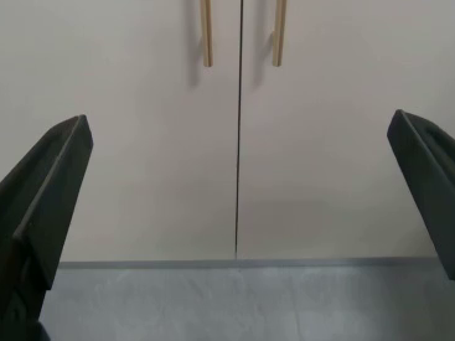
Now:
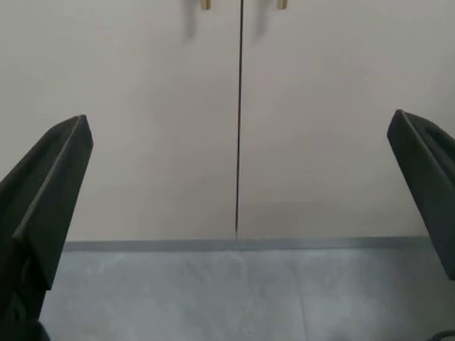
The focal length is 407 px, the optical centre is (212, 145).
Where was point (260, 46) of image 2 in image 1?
[258, 92]
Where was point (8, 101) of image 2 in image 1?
[25, 138]
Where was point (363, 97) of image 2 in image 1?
[353, 136]
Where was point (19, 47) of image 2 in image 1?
[37, 92]
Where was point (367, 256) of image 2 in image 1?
[360, 273]
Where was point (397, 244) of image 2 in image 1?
[388, 262]
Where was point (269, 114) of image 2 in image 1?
[266, 150]
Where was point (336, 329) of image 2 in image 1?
out of view
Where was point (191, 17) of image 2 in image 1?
[194, 68]
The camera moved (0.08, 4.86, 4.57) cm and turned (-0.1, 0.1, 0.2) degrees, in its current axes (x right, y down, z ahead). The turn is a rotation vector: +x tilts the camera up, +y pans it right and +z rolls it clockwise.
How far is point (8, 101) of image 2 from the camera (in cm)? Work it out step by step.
In image 1: (25, 138)
Lens distortion: small
Without the rotation = (25, 138) rotated by (0.1, -0.1, -0.2) degrees = (24, 138)
Parallax in y = 138 − 101 = 37 px
Pixels from centre = 138 − 145 = -7 px
Depth = (focal length × move down − pixels from centre × move ahead) / parallax = (407 × 4.86 − (-7) × 4.57) / 37 = (1978.02 − (-31.99)) / 37 = 2010.01 / 37 = 54.3 cm
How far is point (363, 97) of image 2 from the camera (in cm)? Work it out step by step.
In image 1: (353, 136)
Lens distortion: small
Without the rotation = (353, 136) rotated by (0.1, -0.1, -0.2) degrees = (352, 135)
Parallax in y = 135 − 97 = 38 px
Pixels from centre = 135 − 145 = -10 px
Depth = (focal length × move down − pixels from centre × move ahead) / parallax = (407 × 4.86 − (-10) × 4.57) / 38 = (1978.02 − (-45.7)) / 38 = 2023.72 / 38 = 53.3 cm
